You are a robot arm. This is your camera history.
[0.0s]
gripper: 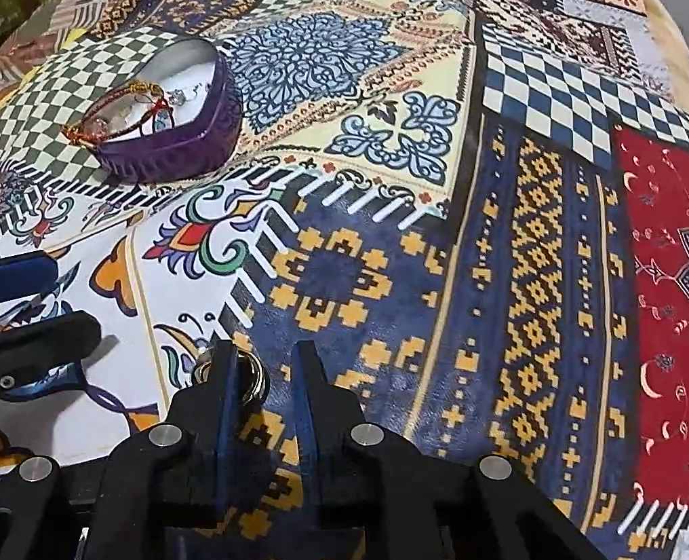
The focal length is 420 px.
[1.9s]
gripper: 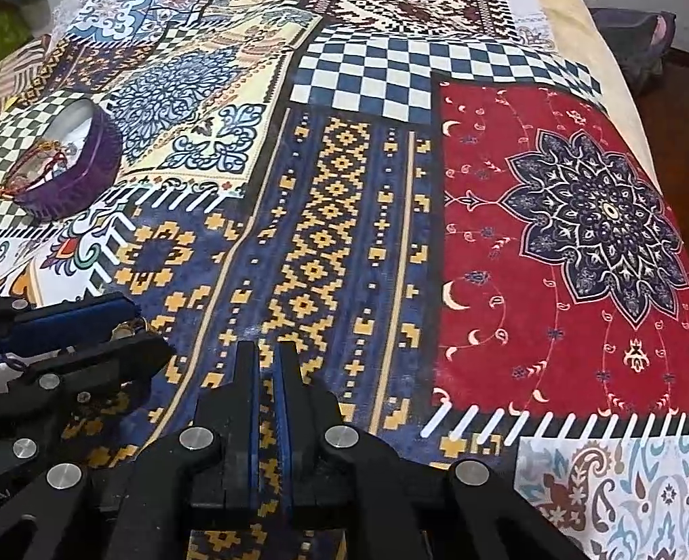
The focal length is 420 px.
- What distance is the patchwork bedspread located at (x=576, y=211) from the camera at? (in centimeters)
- The distance between the lens and the patchwork bedspread located at (x=576, y=211) is 18.4 cm.
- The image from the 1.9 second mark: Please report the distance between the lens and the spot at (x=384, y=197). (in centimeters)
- The camera sees the spot at (x=384, y=197) at a depth of 20.3 cm.
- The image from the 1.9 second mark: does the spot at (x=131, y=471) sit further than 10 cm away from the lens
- no
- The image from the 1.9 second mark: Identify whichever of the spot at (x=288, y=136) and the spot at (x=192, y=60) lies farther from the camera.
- Between the spot at (x=288, y=136) and the spot at (x=192, y=60), the greater distance from the camera belongs to the spot at (x=192, y=60).
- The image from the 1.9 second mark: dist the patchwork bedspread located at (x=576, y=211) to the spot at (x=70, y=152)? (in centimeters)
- Straight-line distance, the patchwork bedspread located at (x=576, y=211) to the spot at (x=70, y=152): 32.4 cm.
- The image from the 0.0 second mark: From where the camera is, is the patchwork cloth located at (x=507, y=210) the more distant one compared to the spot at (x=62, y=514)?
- yes
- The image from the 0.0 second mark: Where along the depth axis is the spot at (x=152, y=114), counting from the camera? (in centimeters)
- The distance between the lens and the spot at (x=152, y=114) is 20.1 cm.
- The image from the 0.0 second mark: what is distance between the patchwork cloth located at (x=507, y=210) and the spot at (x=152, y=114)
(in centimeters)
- The Euclidean distance from the patchwork cloth located at (x=507, y=210) to the spot at (x=152, y=114) measures 18.8 cm.
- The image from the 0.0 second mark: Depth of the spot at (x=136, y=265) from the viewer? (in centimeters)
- The spot at (x=136, y=265) has a depth from the camera of 14.9 cm.
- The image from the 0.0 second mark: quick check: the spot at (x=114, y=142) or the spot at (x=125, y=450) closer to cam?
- Of the spot at (x=114, y=142) and the spot at (x=125, y=450), the one in front from the camera's view is the spot at (x=125, y=450).
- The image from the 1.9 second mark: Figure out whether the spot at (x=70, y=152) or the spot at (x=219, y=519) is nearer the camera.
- The spot at (x=219, y=519) and the spot at (x=70, y=152) differ in depth, and the closer of them is the spot at (x=219, y=519).
